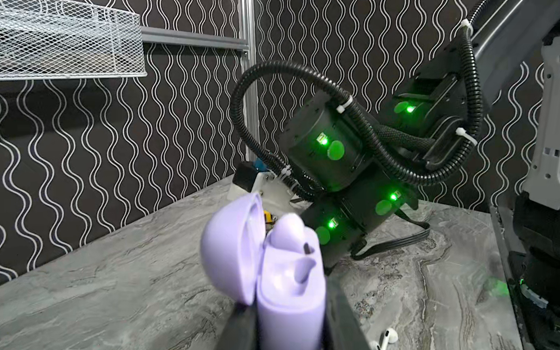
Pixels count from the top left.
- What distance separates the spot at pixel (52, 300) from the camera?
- 450 millimetres
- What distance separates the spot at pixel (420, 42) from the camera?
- 612 millimetres
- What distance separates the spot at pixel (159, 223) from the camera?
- 656 millimetres
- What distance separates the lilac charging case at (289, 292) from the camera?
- 82 millimetres
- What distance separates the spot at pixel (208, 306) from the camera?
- 426 millimetres
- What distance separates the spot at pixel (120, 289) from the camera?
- 467 millimetres
